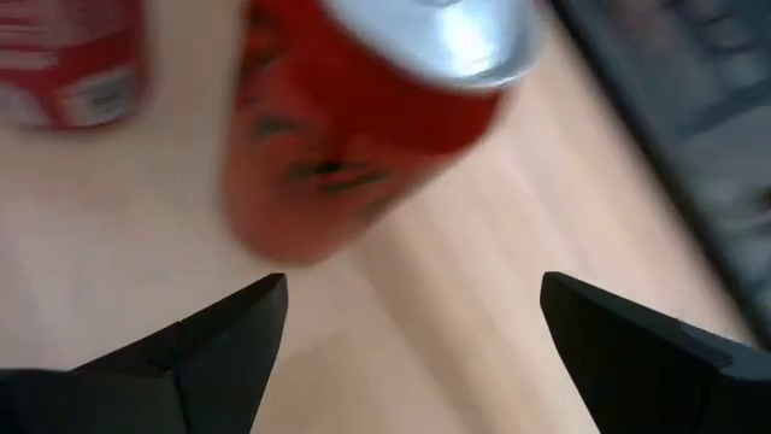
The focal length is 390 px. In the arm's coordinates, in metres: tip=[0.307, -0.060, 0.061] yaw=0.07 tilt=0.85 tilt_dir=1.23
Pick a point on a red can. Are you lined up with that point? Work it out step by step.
Red can: at (351, 134)
Where the gripper would land if lowered straight down: (336, 319)
Gap right in the picture ≈ -0.030 m, ignoring height (the point only appears right of the landing spot because of the viewpoint)
Gap up in the picture ≈ 0.025 m
Picture right, in the arm's axes = (cos(yaw), sin(yaw)) = (cos(0.07), sin(0.07)) = (0.998, 0.070)
Picture up, in the arm's axes = (-sin(yaw), cos(yaw)) = (-0.070, 0.998)
Move = gap right × picture right + gap up × picture up = -0.030 × (0.998, 0.070) + 0.025 × (-0.070, 0.998) = (-0.032, 0.023) m
Target = tip + move = (0.307, -0.060) + (-0.032, 0.023) = (0.275, -0.037) m
Distance to move = √((-0.032)² + 0.023²) = 0.039 m
Lined up (within 0.02 m)? 0.039 ≥ 0.02, so no
